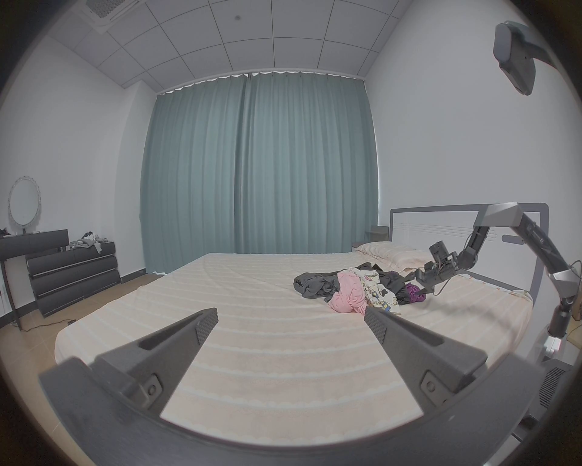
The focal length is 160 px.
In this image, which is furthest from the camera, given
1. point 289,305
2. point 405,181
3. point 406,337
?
point 405,181

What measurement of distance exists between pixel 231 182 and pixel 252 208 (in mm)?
410

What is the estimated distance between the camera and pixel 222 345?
1.172 ft

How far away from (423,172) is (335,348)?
151.3cm

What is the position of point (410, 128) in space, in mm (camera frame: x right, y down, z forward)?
(1164, -1000, 1103)

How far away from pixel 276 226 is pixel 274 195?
362 mm

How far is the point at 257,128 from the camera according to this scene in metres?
1.707

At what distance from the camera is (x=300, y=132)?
1.736 meters

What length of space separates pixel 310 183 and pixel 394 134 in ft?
3.718

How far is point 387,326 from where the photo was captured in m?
0.074

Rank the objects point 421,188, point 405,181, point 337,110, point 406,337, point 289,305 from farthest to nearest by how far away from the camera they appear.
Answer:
1. point 337,110
2. point 405,181
3. point 421,188
4. point 289,305
5. point 406,337

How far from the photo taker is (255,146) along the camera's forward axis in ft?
5.672

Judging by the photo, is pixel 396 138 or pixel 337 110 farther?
pixel 337 110

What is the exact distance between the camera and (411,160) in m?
1.186

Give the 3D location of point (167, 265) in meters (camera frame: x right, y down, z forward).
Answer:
(-1.744, 0.474, 1.859)

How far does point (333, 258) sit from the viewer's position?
1347 mm

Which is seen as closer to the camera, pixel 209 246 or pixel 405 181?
pixel 405 181

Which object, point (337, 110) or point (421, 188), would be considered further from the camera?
point (337, 110)

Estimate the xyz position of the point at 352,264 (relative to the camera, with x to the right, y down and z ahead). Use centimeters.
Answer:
(46.9, 24.0, 112.5)

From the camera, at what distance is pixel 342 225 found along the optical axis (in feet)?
6.127

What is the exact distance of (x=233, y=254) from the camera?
1.485 metres

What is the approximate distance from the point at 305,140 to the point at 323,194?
0.713 metres

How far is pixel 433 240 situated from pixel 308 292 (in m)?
1.116
